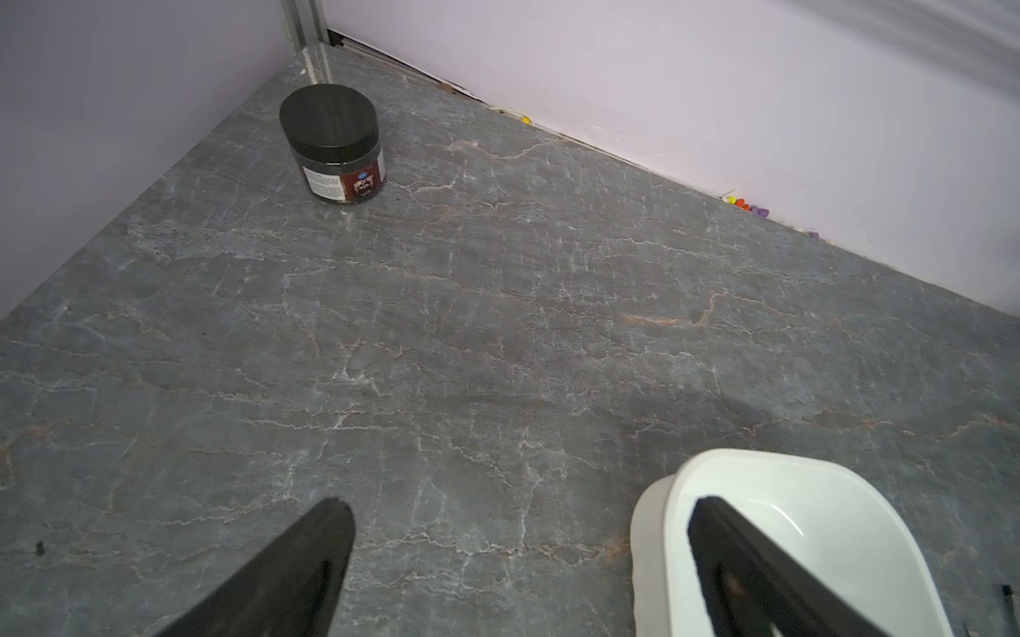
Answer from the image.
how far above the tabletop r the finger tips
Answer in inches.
6

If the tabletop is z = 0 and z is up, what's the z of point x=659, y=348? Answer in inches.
0

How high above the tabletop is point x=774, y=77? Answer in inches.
4

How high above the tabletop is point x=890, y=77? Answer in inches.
6

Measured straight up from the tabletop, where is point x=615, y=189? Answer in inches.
0

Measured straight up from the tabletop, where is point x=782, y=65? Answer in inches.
5

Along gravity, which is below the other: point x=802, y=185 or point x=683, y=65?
point x=802, y=185

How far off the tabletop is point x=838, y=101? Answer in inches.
4

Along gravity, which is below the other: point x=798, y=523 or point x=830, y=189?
point x=798, y=523

